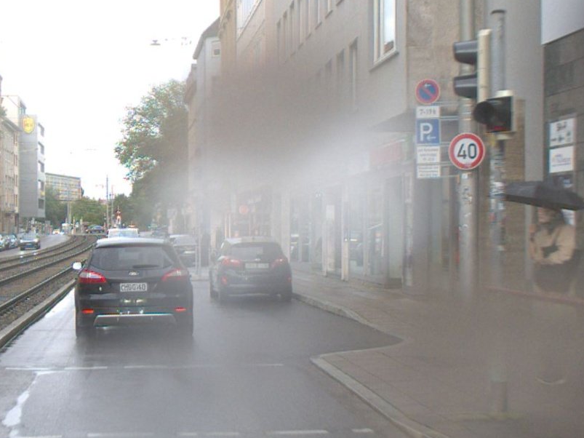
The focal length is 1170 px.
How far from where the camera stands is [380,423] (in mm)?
9284

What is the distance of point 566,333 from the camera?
11.3 m

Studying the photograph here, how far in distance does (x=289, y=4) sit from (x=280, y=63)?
3.61 meters

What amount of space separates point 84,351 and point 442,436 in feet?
24.0

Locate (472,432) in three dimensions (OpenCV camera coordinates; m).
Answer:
(1.23, 1.40, 8.24)

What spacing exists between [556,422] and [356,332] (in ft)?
29.2

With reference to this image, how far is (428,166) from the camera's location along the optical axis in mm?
20949

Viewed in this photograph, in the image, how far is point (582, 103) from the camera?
16436 mm

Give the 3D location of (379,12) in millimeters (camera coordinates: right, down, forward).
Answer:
(1747, -3979, 24223)

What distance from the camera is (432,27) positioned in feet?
68.9

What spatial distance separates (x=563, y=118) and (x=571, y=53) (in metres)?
3.52

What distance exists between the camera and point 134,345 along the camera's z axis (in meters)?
16.2

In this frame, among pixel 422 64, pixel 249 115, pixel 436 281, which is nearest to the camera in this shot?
pixel 422 64

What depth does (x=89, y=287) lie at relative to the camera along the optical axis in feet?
54.3

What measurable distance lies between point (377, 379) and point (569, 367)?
1.79m

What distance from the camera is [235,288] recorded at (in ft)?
88.6

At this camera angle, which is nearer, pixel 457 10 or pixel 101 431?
pixel 101 431

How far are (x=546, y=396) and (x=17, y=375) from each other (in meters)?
5.55

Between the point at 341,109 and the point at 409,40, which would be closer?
the point at 409,40

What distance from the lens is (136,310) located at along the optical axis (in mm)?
16522

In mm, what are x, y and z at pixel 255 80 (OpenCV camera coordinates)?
(-1783, -6390, 57155)

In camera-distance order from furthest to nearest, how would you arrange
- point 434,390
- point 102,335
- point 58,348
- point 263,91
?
point 263,91
point 102,335
point 58,348
point 434,390

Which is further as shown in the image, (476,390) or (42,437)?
(476,390)
